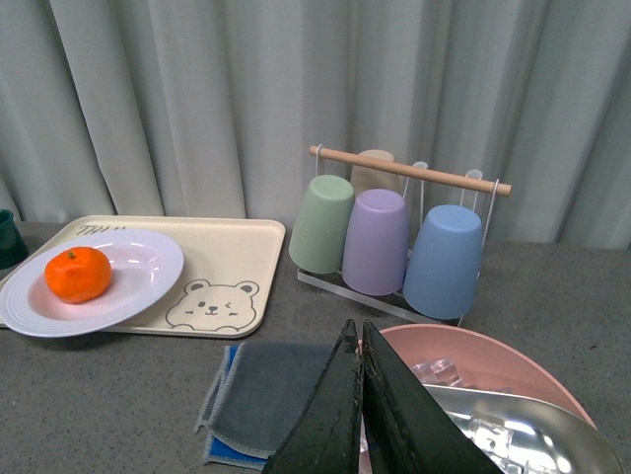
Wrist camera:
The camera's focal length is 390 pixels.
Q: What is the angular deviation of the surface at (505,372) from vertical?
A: Around 11°
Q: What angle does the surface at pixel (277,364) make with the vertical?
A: Around 78°
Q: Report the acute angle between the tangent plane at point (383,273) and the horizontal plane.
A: Around 88°
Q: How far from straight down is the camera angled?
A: Around 59°
